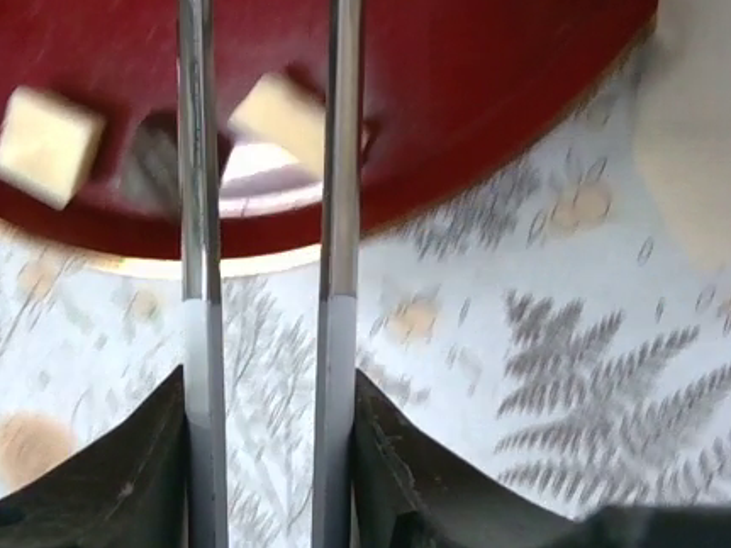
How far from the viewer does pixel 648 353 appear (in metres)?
0.226

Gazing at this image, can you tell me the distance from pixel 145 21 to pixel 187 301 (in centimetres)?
13.5

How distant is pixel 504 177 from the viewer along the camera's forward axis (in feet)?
0.707

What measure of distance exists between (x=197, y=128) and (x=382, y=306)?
0.426 feet

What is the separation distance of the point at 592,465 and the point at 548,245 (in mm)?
74

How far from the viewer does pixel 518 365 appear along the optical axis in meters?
0.233

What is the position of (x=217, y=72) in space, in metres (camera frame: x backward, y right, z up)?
(-0.212, -0.044, 0.059)

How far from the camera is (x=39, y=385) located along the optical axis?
26.4 cm

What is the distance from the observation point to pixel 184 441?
104 mm

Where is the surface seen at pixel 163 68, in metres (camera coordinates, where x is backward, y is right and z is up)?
(-0.214, -0.061, 0.061)

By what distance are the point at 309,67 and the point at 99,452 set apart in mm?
142

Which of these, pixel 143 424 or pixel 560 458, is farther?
pixel 560 458

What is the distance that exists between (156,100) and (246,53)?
0.106 feet

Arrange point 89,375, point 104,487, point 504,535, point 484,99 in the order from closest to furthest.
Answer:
1. point 504,535
2. point 104,487
3. point 484,99
4. point 89,375

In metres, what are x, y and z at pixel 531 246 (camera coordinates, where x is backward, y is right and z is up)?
(-0.221, 0.047, 0.008)

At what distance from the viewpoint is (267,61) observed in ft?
0.687

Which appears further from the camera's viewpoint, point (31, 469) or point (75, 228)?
point (31, 469)

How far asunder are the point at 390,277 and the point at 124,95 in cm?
9.9

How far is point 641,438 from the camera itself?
23.5 cm

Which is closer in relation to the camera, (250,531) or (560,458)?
(560,458)

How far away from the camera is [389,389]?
0.796 ft

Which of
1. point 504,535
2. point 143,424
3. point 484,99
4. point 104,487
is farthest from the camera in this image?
point 484,99

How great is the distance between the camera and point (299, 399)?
0.249 meters
